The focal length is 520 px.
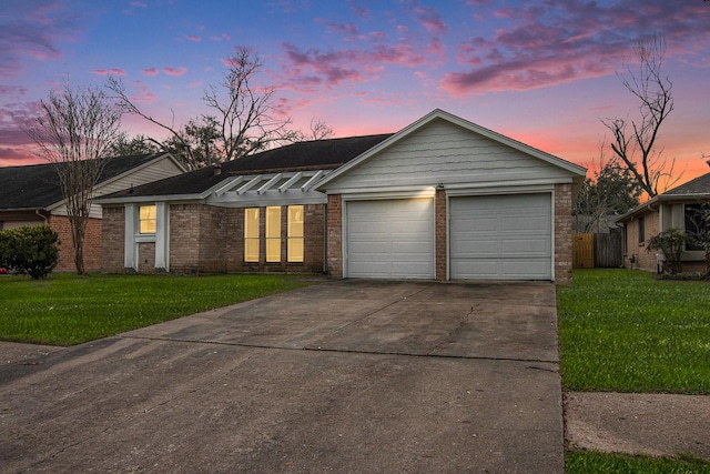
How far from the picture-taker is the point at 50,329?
7602 mm

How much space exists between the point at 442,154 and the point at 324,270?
5961mm

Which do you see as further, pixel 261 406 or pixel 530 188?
pixel 530 188

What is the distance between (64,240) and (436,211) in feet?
64.7

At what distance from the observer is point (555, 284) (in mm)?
13406

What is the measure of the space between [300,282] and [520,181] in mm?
6623

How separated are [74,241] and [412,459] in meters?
19.5

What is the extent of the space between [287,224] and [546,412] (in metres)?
15.6

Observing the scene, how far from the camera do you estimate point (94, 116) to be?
19.5 metres

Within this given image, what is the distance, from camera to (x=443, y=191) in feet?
48.7

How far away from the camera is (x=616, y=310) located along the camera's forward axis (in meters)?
9.00

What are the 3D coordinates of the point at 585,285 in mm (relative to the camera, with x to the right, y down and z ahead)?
(6124, 1299, 13875)

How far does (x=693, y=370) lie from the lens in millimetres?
5078

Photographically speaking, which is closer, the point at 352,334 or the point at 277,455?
the point at 277,455

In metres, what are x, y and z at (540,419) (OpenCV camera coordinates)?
(1.39, 1.36, 3.89)

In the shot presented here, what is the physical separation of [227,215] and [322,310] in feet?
38.9

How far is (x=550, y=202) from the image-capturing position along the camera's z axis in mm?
14016

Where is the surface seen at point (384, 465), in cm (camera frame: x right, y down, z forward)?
(18, 141, 321)

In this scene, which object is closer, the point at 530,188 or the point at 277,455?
the point at 277,455

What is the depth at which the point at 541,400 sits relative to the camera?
430cm

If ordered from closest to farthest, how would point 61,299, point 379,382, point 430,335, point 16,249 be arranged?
point 379,382
point 430,335
point 61,299
point 16,249

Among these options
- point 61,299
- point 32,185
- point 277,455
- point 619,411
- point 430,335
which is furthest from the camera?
point 32,185

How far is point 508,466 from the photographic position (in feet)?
10.3
